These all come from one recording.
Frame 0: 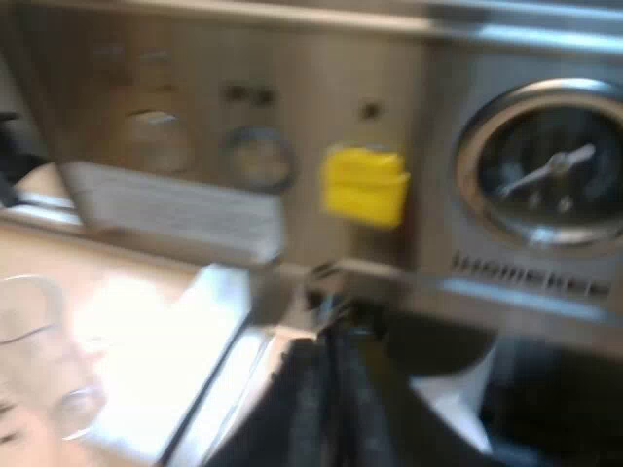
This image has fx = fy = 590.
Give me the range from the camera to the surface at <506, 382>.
34.3 cm
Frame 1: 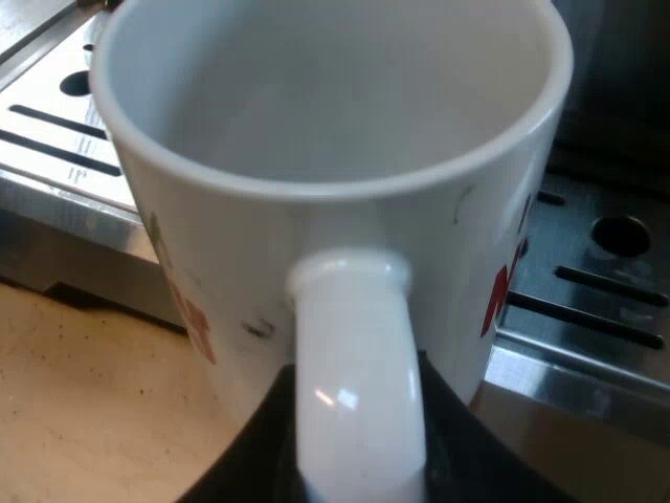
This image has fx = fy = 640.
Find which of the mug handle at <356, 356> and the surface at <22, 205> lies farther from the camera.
the surface at <22, 205>
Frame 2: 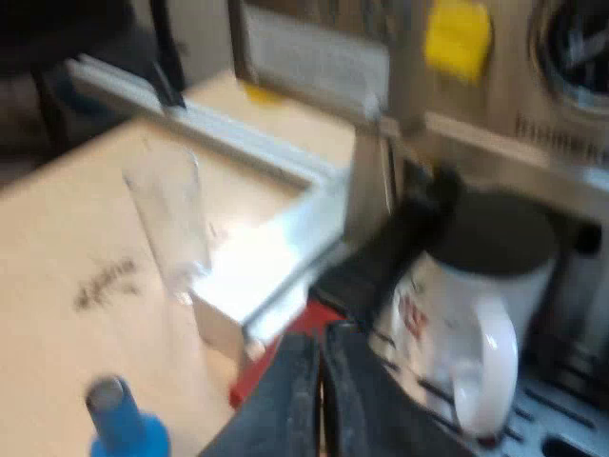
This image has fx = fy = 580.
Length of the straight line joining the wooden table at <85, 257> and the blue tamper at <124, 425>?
20.8 cm
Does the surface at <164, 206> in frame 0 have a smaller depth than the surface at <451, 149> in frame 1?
nope
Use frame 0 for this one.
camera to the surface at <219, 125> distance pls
15.5 cm
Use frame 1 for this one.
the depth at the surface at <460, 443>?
7.7 cm
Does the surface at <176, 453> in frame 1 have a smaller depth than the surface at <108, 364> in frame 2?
yep
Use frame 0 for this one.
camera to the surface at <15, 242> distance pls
57.3 cm
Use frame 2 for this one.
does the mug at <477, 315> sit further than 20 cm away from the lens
yep
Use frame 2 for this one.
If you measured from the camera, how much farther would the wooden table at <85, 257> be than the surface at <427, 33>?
31.9 cm
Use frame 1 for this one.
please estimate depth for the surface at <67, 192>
24.0 cm
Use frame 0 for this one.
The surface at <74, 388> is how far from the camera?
40.0 cm
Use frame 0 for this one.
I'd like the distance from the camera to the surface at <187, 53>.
14.1 cm
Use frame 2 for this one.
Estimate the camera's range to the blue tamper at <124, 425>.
35.2 cm
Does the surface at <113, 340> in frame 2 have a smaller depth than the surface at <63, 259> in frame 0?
yep
